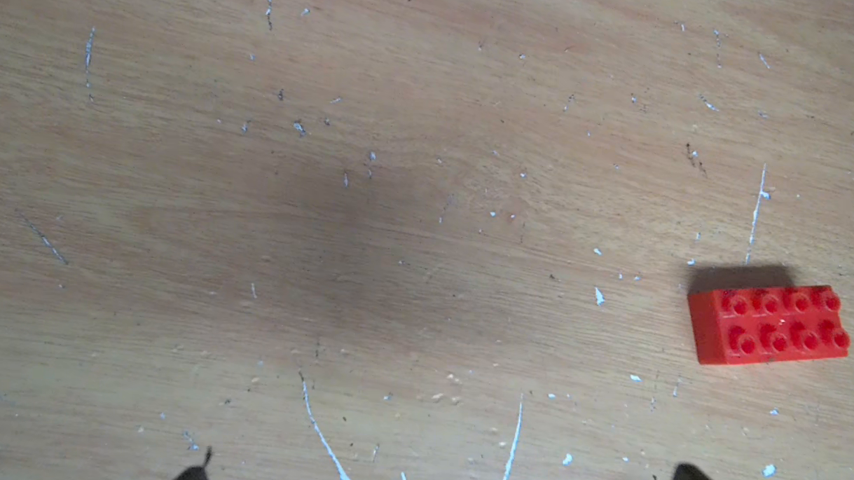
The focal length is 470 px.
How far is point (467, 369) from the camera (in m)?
0.214
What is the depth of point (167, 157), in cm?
21.8
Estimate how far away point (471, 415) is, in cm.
21.0
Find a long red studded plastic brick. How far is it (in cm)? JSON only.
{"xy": [752, 326], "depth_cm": 22.0}
